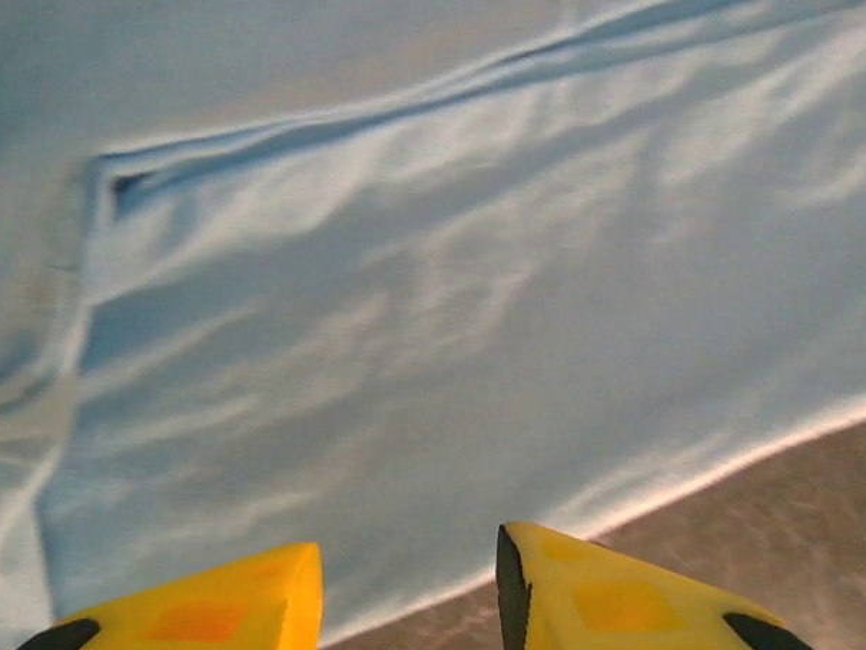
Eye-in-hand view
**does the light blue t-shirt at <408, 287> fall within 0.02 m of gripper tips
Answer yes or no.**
no

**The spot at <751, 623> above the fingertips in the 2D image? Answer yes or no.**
no

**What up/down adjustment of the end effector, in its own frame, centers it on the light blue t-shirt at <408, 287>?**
0.031 m up

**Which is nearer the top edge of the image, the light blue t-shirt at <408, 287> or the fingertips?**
the light blue t-shirt at <408, 287>

